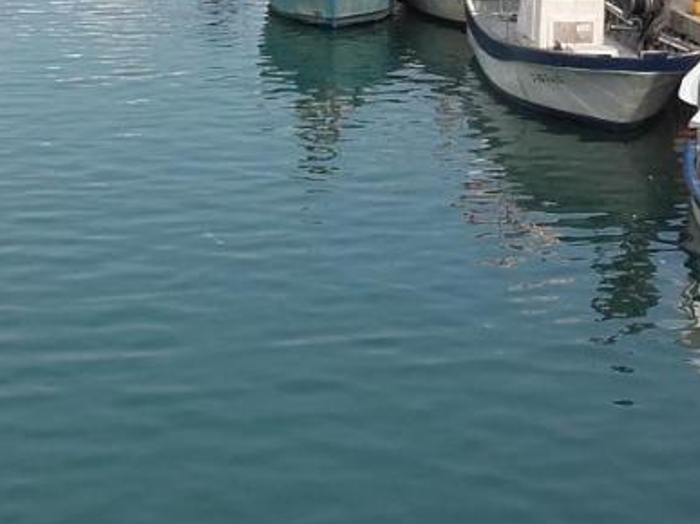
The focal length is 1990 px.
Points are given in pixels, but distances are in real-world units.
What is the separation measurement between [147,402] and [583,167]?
13464 mm

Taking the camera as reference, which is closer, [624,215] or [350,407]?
[350,407]

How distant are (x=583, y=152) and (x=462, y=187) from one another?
348cm

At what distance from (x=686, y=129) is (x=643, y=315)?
9465 mm

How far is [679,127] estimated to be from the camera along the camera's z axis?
33.4 meters

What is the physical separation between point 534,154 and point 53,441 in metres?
15.2

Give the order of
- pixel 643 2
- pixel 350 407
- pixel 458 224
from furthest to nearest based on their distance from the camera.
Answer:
pixel 643 2 → pixel 458 224 → pixel 350 407

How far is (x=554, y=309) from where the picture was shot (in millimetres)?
23498

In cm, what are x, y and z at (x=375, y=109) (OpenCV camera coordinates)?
(45, -271, 3538)

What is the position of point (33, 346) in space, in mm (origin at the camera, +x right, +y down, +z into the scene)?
(-3306, 882, 20751)

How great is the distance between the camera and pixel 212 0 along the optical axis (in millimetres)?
48133

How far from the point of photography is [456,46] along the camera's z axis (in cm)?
4210

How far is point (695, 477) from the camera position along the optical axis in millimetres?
18331

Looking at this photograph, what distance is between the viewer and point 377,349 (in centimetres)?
2147

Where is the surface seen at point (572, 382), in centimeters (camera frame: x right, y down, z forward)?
(227, 122, 2086)

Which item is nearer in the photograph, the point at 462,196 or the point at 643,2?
the point at 462,196

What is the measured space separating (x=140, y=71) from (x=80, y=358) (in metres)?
17.8

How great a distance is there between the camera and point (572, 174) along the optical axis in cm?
3074

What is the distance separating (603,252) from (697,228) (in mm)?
1549

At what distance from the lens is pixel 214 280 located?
23.5m

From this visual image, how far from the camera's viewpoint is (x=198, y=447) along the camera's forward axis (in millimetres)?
18272

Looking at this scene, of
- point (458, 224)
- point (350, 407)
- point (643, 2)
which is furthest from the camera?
point (643, 2)

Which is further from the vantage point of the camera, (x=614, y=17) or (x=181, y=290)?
(x=614, y=17)
